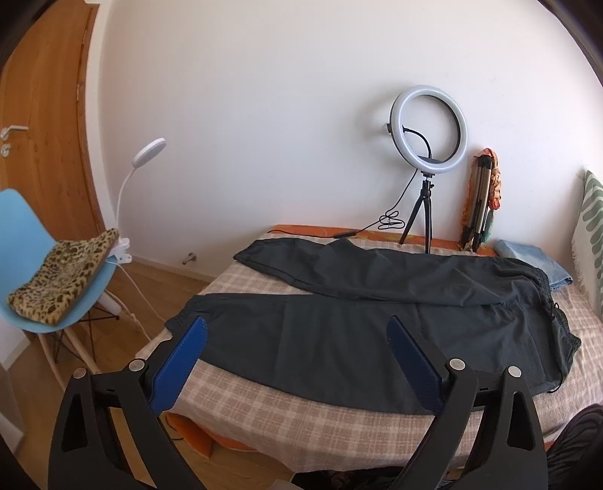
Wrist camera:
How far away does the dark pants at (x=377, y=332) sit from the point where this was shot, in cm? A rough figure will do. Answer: about 35 cm
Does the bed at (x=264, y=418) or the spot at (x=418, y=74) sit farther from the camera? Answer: the spot at (x=418, y=74)
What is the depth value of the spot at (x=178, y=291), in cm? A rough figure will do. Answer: about 106 cm
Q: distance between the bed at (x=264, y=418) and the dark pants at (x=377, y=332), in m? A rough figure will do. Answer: about 0.22 m
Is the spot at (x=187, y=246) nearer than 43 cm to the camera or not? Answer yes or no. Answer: no
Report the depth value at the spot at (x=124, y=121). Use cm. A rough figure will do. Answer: about 83 cm
